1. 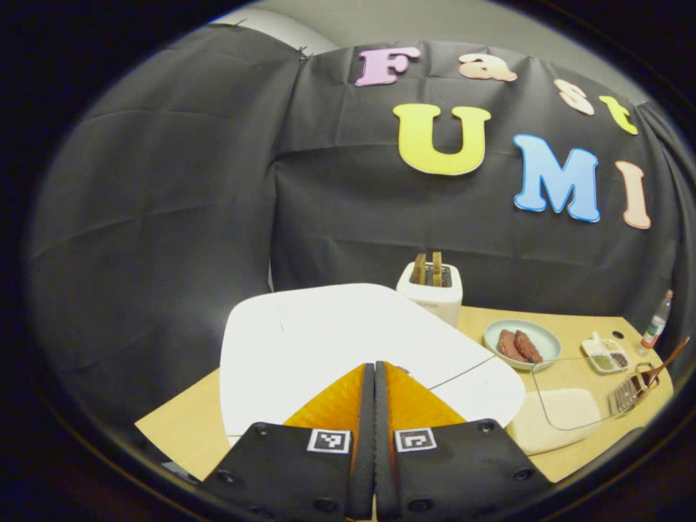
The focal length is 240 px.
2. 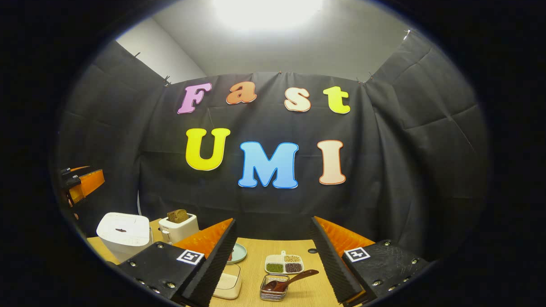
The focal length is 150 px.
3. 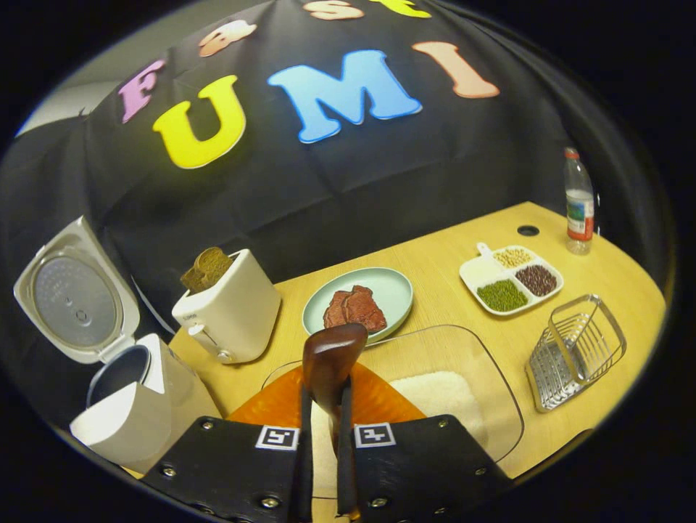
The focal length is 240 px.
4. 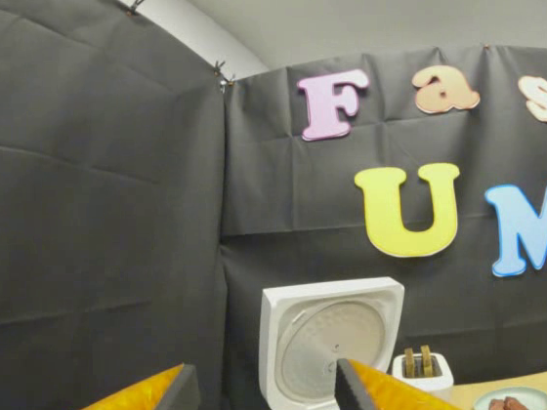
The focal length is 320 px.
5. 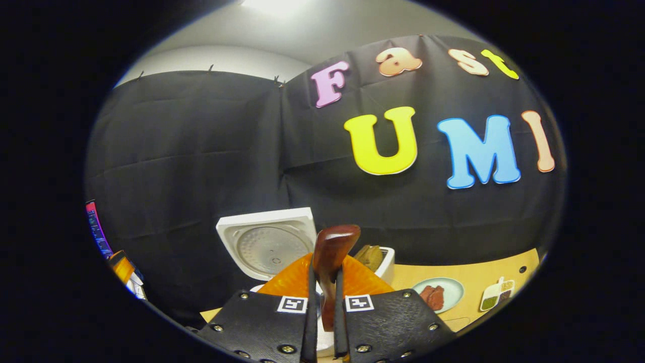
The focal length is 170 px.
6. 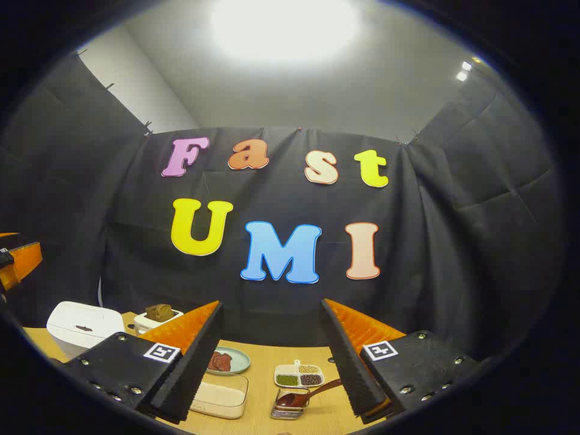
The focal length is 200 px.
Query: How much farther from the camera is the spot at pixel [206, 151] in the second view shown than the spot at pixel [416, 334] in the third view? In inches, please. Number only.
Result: 21.0
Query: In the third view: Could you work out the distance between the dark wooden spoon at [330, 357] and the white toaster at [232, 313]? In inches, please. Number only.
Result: 12.1
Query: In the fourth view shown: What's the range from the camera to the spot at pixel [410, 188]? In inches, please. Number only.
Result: 37.3
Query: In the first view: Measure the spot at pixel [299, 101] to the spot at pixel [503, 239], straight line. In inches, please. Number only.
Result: 44.2
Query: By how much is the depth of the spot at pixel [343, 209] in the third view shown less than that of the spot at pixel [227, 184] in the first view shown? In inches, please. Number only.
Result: 6.8
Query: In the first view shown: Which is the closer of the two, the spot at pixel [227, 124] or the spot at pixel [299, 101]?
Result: spot at pixel [227, 124]
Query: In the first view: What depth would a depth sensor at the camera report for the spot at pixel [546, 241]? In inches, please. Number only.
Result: 21.0
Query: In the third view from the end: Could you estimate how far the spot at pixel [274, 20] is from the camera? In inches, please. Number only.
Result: 95.8
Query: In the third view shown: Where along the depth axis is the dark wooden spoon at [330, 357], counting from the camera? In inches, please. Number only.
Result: 3.4
